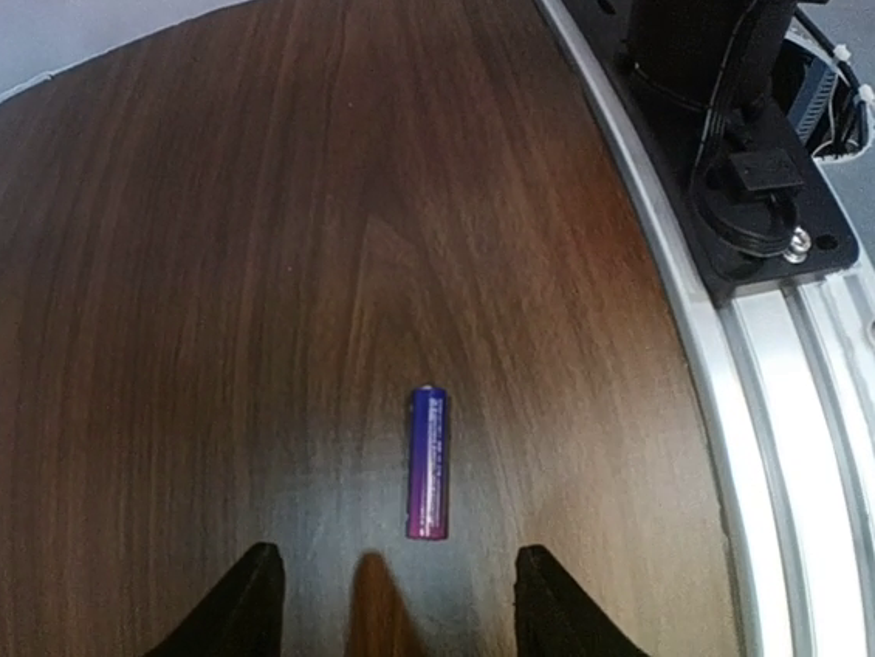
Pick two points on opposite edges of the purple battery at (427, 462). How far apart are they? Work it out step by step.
Physical span ~ 4.3 cm
Edge pixels: (427, 538), (429, 386)
Span in the image = sqrt((429 - 427)**2 + (538 - 386)**2) = 152 px
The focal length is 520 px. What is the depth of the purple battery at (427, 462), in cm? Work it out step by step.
Depth = focal length * physical span / span in the image = 520 * 4.3 / 152 = 14.7 cm
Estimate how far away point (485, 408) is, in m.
0.150
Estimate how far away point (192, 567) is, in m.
0.141
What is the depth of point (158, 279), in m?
0.194
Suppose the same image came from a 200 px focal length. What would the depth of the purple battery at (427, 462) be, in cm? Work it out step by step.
Depth = focal length * physical span / span in the image = 200 * 4.3 / 152 = 5.7 cm
